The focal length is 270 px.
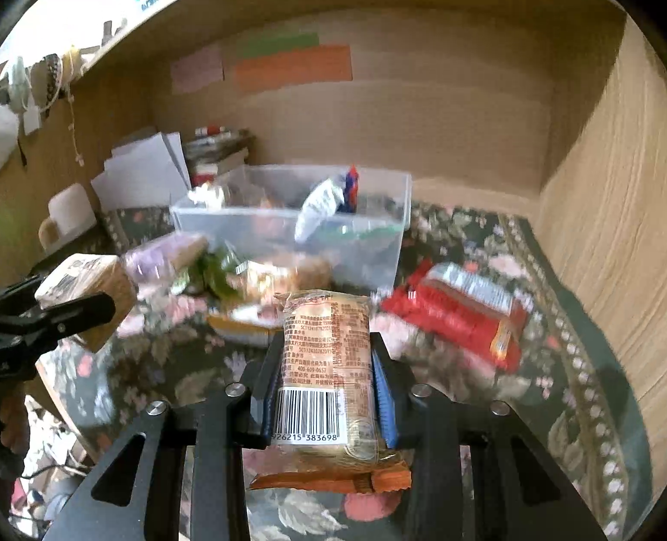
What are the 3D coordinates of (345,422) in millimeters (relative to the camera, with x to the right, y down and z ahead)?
(4, 50, 77)

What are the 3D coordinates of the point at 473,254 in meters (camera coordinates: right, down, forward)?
(0.168, -0.019, 0.288)

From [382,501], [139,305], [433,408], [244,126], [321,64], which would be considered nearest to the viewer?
[433,408]

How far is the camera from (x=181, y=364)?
174 millimetres

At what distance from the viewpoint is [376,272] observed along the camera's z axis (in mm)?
240

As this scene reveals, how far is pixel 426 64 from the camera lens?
10.91 inches

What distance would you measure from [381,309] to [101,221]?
0.486 meters

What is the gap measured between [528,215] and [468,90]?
0.729 feet

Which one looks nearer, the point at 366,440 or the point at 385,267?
the point at 366,440

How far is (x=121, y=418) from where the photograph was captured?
125 mm

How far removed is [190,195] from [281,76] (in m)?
0.253

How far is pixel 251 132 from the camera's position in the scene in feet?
1.382

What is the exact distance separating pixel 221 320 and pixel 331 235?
0.377ft

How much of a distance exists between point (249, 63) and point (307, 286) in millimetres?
414

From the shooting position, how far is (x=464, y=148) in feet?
1.102

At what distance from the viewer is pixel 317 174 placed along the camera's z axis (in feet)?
1.156

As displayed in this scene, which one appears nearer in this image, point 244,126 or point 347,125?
point 347,125

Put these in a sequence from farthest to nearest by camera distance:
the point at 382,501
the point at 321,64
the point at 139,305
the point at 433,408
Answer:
the point at 321,64
the point at 139,305
the point at 382,501
the point at 433,408

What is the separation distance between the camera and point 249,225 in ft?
0.796

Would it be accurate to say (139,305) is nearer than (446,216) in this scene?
Yes

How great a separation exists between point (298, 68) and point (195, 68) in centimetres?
22.6

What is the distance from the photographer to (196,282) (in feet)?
0.786

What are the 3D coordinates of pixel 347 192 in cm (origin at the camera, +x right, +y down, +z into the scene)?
(1.4, -7.8, 25.8)
